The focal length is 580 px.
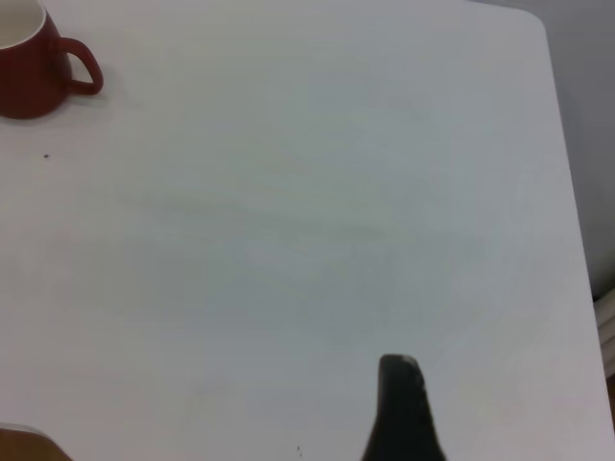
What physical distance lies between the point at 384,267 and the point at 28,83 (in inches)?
12.94

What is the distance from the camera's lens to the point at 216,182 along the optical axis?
0.517m

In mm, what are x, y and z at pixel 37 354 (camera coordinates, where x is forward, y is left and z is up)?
(426, 191, -86)

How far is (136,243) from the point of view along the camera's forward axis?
47.9cm

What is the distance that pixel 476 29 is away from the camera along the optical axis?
0.652 meters

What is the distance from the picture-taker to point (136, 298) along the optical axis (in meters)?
0.455

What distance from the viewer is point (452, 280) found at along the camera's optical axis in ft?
1.602

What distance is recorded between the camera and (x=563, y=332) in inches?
18.65

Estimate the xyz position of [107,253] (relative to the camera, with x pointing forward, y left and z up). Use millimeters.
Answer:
(473, 157, -14)

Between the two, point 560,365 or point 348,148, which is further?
point 348,148

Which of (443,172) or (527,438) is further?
(443,172)

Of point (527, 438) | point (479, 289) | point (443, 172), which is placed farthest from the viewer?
point (443, 172)

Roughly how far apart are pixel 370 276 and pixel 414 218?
73mm

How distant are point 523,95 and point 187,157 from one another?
34.7 cm

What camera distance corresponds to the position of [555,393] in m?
0.448

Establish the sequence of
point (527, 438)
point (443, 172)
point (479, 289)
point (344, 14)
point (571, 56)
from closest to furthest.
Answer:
point (527, 438) → point (479, 289) → point (443, 172) → point (344, 14) → point (571, 56)

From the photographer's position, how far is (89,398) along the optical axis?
1.358 feet

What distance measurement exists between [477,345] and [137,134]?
0.346 m

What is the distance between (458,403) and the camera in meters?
0.436

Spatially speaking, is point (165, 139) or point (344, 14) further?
point (344, 14)

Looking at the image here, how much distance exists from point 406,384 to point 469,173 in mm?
466

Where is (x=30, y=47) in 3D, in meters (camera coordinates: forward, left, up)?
(0.455, 0.210, 0.145)

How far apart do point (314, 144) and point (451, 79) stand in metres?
0.172
